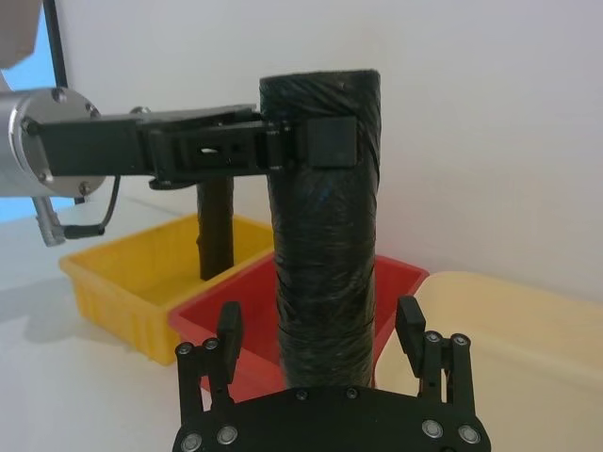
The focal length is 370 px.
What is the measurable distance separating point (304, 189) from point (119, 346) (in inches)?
13.22

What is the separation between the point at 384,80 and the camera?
443 mm

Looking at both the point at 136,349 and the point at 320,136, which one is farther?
the point at 136,349

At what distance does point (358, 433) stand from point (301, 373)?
0.08 meters

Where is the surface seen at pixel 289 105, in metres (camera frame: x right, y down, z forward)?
(-0.005, -0.043, 0.131)

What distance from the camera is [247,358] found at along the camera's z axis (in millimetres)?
279

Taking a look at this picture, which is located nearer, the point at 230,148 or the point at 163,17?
the point at 230,148

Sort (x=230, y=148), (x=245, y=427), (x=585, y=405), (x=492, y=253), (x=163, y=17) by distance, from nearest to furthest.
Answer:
(x=245, y=427), (x=230, y=148), (x=585, y=405), (x=492, y=253), (x=163, y=17)

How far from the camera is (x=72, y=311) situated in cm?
42.6

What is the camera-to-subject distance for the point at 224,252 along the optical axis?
0.49 m

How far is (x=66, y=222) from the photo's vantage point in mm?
672

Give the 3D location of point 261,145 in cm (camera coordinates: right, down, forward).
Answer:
(-1.5, -2.8, 13.0)

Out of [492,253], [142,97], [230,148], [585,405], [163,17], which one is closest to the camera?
[230,148]

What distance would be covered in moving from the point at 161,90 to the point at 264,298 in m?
0.43

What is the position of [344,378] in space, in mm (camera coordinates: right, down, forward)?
(19, 71, 172)

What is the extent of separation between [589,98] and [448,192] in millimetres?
158

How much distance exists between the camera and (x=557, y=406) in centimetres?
33.9

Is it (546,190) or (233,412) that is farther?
(546,190)

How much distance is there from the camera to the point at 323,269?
15.2 cm

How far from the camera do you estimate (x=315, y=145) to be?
13.2cm

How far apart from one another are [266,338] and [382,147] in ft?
0.89

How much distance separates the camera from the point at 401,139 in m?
0.46

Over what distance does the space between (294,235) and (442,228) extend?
35.8 cm
